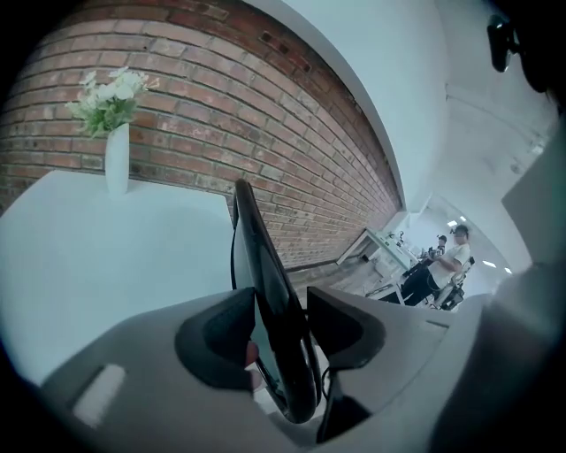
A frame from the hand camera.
[request] Depth check: which is nearer the camera, the point at (337, 258) or the point at (209, 257)? Reply in plain English.
[reply] The point at (209, 257), by the look of it.
[request] How far away does the point at (314, 202) sit from the point where this was shot (cm)? Reply in plain English.
[reply] 85.6 cm from the camera.
[request] How far away does the point at (300, 237) sit from the point where this was shot (cm)? Reply in plain English.
[reply] It's roughly 106.0 cm from the lens.
[request] in the picture how much farther away the point at (304, 262) is than the point at (244, 147)
Report lengths in cm. Reply in plain English.
[reply] Looks like 99.3 cm.
[request] If you measured straight from the point at (209, 257) to the point at (244, 147) with a ruler, what would you get (cm)? Reply in plain English.
[reply] I get 41.2 cm.
[request] Depth estimate for the point at (369, 215), please. Report lengths in cm. Reply in plain English.
[reply] About 151.6 cm.
[request] Any idea how far the point at (300, 237) is from the point at (304, 262) (cm)? Reply in plain English.
[reply] About 51.7 cm.
